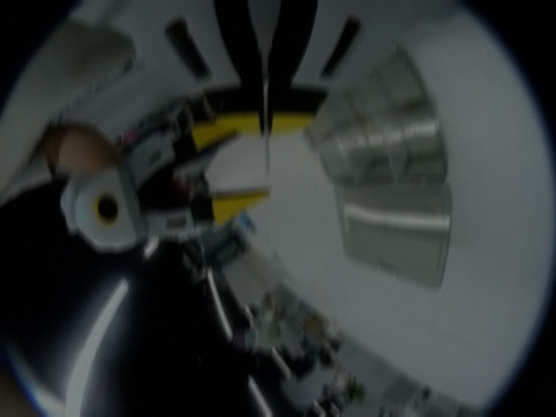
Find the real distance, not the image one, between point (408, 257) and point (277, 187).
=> 394 millimetres.
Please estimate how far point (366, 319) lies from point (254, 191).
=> 644 millimetres.
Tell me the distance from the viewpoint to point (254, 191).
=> 146 millimetres.
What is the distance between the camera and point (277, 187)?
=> 514 millimetres.
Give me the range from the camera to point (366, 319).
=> 515 millimetres.
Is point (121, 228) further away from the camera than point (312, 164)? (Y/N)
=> N.
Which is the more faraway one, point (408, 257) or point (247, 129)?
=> Point (408, 257).
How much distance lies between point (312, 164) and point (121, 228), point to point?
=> 311 millimetres.
